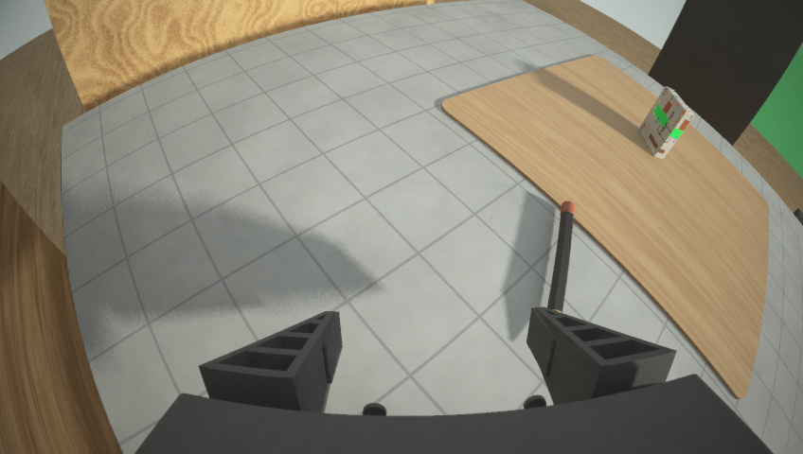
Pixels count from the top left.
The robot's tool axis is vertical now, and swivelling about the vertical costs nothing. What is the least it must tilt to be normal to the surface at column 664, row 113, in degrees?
90

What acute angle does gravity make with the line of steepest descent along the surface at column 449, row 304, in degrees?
90

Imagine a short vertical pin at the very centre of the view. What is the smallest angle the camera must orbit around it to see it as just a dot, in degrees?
37

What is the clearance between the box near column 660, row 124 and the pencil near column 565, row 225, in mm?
146

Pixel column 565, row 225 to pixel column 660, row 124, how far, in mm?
178

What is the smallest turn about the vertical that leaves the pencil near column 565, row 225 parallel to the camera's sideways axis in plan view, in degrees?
68

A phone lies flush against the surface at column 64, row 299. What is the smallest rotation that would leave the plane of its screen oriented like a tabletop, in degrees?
90

